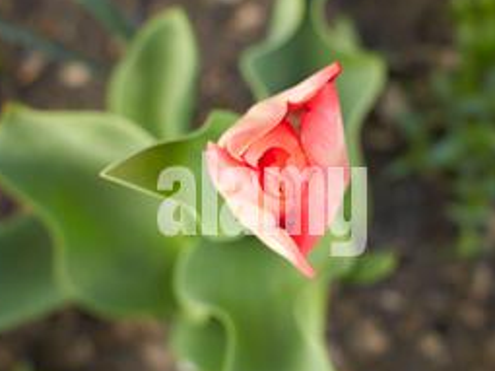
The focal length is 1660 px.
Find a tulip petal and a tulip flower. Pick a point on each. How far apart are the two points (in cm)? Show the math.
Tulip petal: at (253, 204), depth ≈ 42.2 cm
Tulip flower: at (286, 166), depth ≈ 42.9 cm
Offset across the image ≈ 1.3 cm
Depth offset = 42.9 - 42.2 = 0.7 cm
Distance = √(offset across the image² + depth offset²) = √(1.3² + 0.7²) = 1.5 cm
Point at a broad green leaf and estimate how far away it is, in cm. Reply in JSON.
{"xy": [266, 362], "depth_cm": 59.0}
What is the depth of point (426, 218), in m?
0.794
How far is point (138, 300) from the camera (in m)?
0.649
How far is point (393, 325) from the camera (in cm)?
79.2
